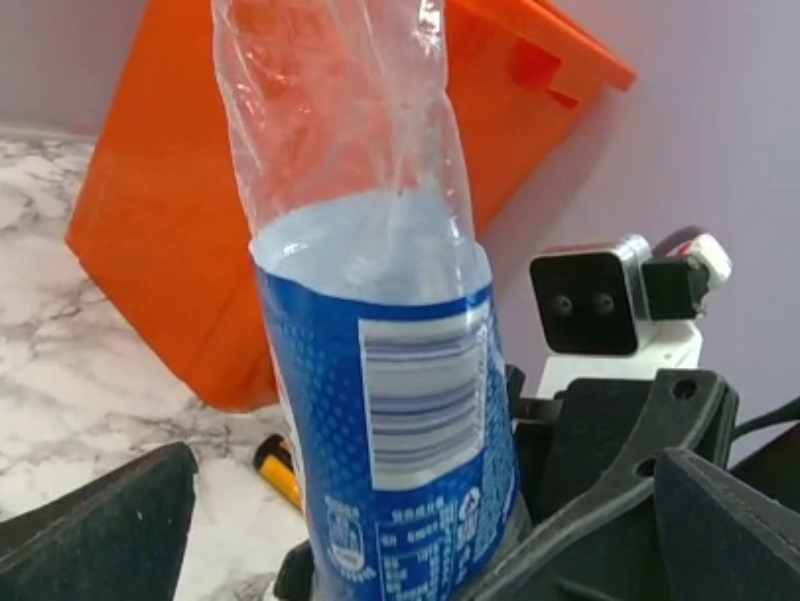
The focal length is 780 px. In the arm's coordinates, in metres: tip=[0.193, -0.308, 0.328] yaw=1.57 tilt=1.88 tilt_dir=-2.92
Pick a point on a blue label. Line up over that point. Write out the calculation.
Blue label: at (397, 399)
Going straight down, the gripper lands at: (422, 466)
Error right in the picture ≈ -0.015 m
Error up in the picture ≈ -0.009 m, after correcting for the viewing angle (in raw pixels, the point is above the landing spot)
Picture right, in the arm's axes = (cos(yaw), sin(yaw)) = (cos(1.57), sin(1.57)) = (0.001, 1.000)
Picture up, in the arm's axes = (-sin(yaw), cos(yaw)) = (-1.000, 0.001)
Move = error right · picture right + error up · picture up = -0.015 · (0.001, 1.000) + (-0.009) · (-1.000, 0.001) = (0.009, -0.015) m
Target = tip + move = (0.193, -0.308) + (0.009, -0.015) = (0.202, -0.323) m
Distance to move = √(0.009² + (-0.015)²) = 0.017 m
Lined up before moving (within 0.02 m)? 0.017 < 0.02, so yes
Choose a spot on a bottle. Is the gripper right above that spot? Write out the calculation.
Bottle: at (330, 54)
Going straight down, the gripper lands at: (422, 466)
Error right in the picture ≈ -0.052 m
Error up in the picture ≈ 0.008 m
Picture right, in the arm's axes = (cos(yaw), sin(yaw)) = (cos(1.57), sin(1.57)) = (0.001, 1.000)
Picture up, in the arm's axes = (-sin(yaw), cos(yaw)) = (-1.000, 0.001)
Move = error right · picture right + error up · picture up = -0.052 · (0.001, 1.000) + 0.008 · (-1.000, 0.001) = (-0.008, -0.052) m
Target = tip + move = (0.193, -0.308) + (-0.008, -0.052) = (0.185, -0.360) m
Distance to move = √((-0.008)² + (-0.052)²) = 0.053 m
Lined up (within 0.02 m)? 0.053 ≥ 0.02, so no
